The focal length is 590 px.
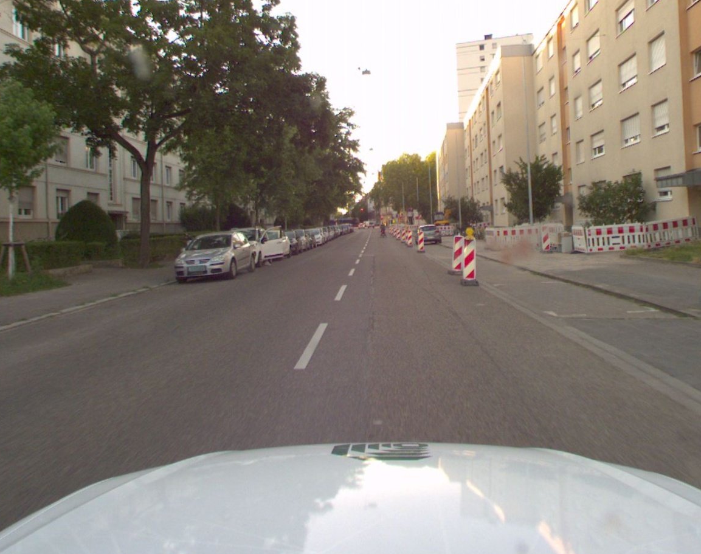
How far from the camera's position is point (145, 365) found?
679 centimetres

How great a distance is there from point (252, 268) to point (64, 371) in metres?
14.0

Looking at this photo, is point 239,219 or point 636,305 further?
point 239,219

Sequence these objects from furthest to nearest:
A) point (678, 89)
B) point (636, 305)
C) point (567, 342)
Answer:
point (678, 89) → point (636, 305) → point (567, 342)

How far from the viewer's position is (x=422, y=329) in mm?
8710

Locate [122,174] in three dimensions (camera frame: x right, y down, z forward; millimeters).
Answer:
(-16043, -7246, 41875)

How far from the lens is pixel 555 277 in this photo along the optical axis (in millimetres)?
15335

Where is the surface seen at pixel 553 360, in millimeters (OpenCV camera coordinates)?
(2246, 891, 6509)

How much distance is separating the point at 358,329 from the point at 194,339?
234cm

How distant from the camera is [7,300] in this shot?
563 inches

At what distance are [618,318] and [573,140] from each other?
3148 centimetres

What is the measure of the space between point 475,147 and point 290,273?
56.2 meters

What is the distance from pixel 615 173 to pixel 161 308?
84.4ft

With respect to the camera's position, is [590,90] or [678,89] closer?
[678,89]

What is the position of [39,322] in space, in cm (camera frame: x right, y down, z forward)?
(-562, 78, 1108)

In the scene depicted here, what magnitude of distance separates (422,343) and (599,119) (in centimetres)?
2876

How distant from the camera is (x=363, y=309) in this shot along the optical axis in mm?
11121

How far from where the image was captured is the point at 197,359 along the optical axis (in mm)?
7021

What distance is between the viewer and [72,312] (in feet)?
41.0

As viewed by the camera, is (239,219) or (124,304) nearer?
(124,304)

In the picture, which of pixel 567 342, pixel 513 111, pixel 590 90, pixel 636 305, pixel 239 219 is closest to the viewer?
pixel 567 342

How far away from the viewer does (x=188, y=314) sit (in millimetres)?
10587

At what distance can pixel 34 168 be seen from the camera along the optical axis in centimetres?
1624
